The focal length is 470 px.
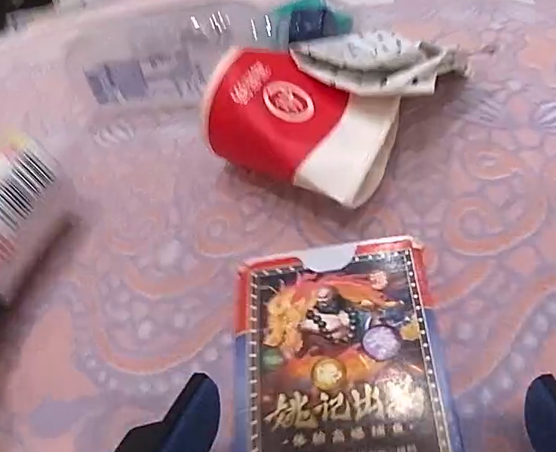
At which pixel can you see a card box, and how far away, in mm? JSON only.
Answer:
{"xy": [356, 400], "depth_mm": 113}

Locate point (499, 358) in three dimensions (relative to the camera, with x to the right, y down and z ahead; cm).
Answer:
(6.6, 4.0, 12.5)

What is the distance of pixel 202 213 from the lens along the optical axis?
19.9cm

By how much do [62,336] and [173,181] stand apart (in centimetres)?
8.7

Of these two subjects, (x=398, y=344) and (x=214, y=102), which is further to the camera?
(x=214, y=102)

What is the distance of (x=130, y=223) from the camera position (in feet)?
0.680

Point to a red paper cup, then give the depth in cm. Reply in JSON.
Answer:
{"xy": [296, 121], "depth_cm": 17.3}

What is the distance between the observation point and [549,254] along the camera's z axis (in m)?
0.142

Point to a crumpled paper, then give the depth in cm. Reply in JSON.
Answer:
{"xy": [379, 60], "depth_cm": 17.8}

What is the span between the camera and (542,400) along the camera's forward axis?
92 mm

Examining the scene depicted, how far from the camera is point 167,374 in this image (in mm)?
153

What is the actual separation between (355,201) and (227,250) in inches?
2.11

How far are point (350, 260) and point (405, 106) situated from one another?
0.105 metres

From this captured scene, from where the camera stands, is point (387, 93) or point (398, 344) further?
point (387, 93)

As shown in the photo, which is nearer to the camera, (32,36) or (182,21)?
(182,21)

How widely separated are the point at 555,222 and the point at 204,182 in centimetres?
15.0

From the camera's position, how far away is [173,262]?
18.5 cm

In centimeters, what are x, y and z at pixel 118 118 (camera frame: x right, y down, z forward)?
(-10.2, -6.8, 27.6)

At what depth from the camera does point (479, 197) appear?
0.547 ft

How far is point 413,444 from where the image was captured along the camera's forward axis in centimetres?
10.2
